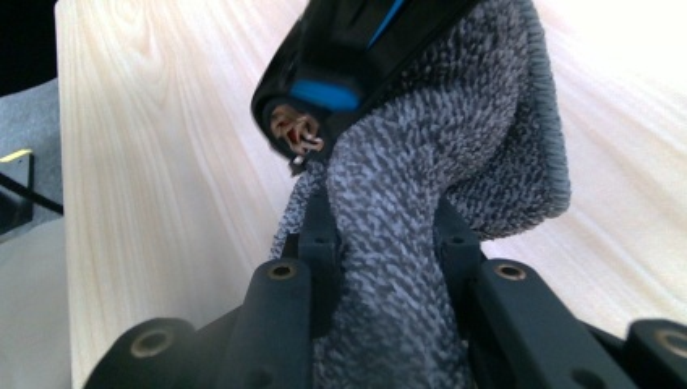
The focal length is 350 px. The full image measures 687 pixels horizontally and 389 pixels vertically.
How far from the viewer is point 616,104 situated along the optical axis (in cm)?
18.6

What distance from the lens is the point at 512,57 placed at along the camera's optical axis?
80 millimetres

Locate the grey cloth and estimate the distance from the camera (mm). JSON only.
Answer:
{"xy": [422, 187], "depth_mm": 81}

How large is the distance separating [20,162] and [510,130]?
1.523 meters

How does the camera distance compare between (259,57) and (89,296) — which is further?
(259,57)

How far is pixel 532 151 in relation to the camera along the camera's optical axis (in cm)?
9.0

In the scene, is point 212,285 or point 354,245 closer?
point 354,245

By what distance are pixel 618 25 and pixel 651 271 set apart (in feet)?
0.536

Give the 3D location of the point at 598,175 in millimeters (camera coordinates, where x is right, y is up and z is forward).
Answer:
(121, 9, 165)

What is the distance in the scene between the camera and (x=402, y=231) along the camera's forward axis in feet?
0.246

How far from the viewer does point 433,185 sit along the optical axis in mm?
84

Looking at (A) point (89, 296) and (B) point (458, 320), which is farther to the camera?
(A) point (89, 296)

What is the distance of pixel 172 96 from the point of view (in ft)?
0.808

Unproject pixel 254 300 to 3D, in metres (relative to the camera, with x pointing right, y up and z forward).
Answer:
(-0.015, -0.019, 0.061)

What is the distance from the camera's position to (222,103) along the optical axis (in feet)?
0.769

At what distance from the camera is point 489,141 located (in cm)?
8.8

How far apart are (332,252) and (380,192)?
0.017m

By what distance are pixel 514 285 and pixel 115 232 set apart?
20.0cm
